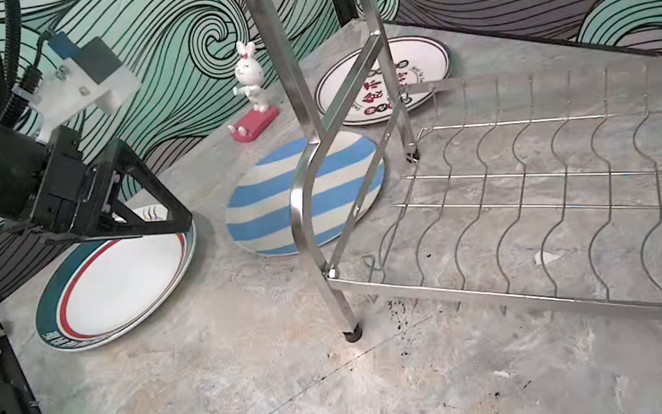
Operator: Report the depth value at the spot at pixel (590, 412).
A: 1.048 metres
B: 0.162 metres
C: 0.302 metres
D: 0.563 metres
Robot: C
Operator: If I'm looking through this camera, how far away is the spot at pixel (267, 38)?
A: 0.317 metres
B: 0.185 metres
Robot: A
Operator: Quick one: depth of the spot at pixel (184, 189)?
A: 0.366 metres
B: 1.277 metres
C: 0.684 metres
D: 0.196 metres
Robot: C
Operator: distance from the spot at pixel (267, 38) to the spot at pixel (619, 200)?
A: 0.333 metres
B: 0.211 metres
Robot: A
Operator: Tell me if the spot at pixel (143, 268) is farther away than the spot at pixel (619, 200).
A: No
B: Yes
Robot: B
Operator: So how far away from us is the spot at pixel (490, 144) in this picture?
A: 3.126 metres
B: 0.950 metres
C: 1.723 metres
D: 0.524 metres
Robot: D
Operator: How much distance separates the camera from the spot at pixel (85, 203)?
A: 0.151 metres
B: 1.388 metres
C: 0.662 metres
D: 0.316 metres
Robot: D
